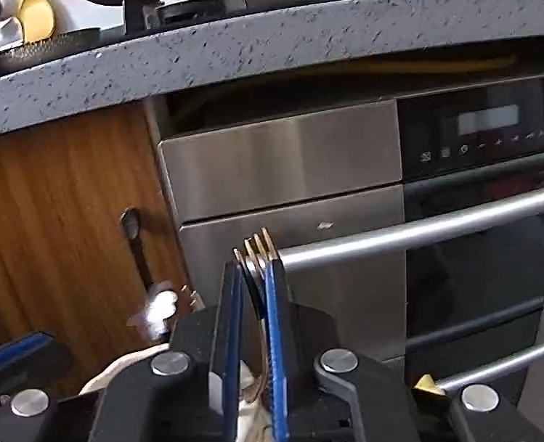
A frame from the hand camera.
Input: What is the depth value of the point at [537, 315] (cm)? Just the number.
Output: 48.6
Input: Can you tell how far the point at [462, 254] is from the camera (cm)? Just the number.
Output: 42.8
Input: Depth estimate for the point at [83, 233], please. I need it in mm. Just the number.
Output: 379
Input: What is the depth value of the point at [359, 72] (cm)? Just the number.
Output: 42.0
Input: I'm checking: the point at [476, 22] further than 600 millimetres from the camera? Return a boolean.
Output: false
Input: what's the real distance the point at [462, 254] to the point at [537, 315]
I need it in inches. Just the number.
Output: 7.0
